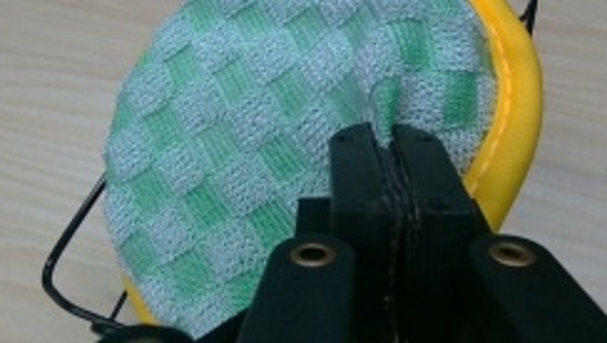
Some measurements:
Which is closest to the camera between the spot at pixel column 585, row 175 and the spot at pixel column 503, row 339? spot at pixel column 503, row 339
Say whether the round pot holder located at column 279, row 88 is located less than 9 inches from the camera that shot this. Yes.
ok so the spot at pixel column 162, row 212 and the spot at pixel column 590, row 93, which one is further away from the camera in this shot spot at pixel column 590, row 93
What's the straight distance from the spot at pixel column 162, row 212 over to the round pot holder located at column 279, row 88 (inches)? Just the number. 1.6
How far back from the lens is the spot at pixel column 595, row 200 (inches)? Just the number. 9.6
The spot at pixel column 506, row 301 — depth (inches)? Just the number. 2.4
Distance from camera to the spot at pixel column 314, row 247: does it exceed 2 inches? Yes.
